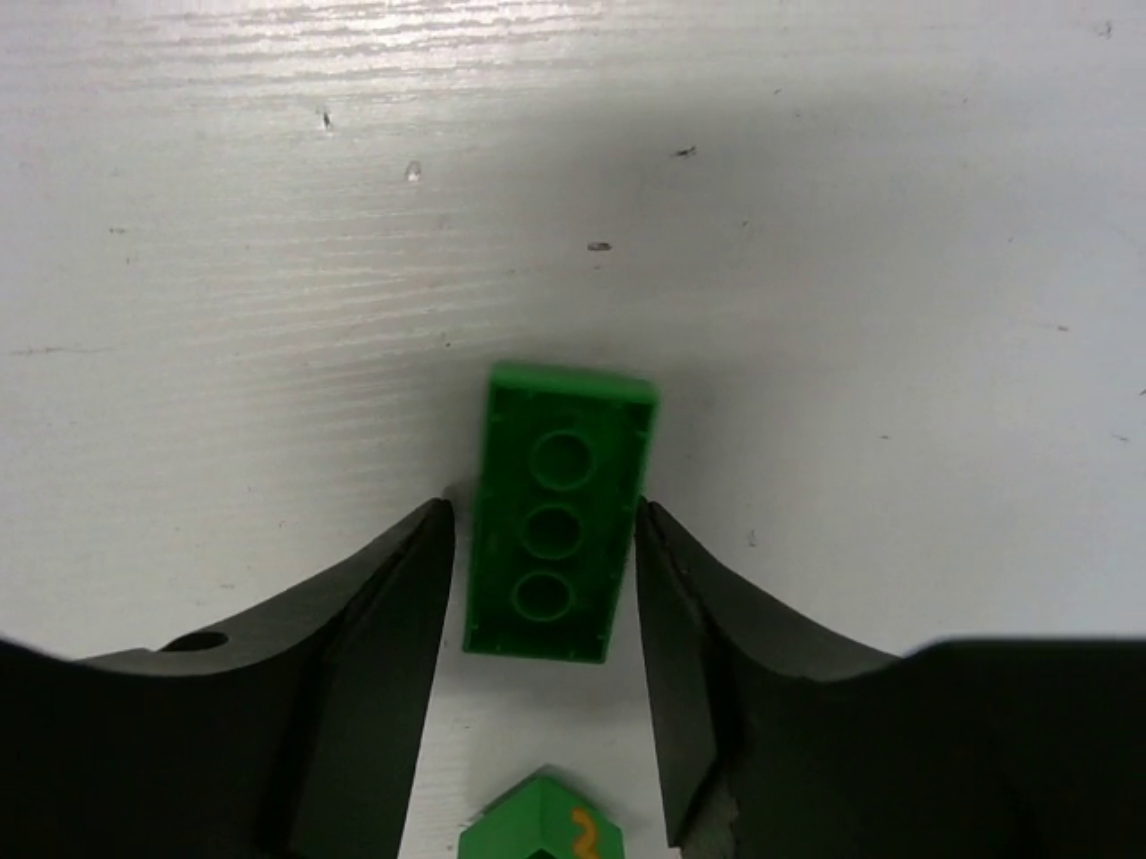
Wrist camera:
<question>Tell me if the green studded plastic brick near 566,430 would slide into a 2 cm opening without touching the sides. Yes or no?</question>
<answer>no</answer>
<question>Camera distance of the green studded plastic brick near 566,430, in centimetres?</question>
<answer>13.2 cm</answer>
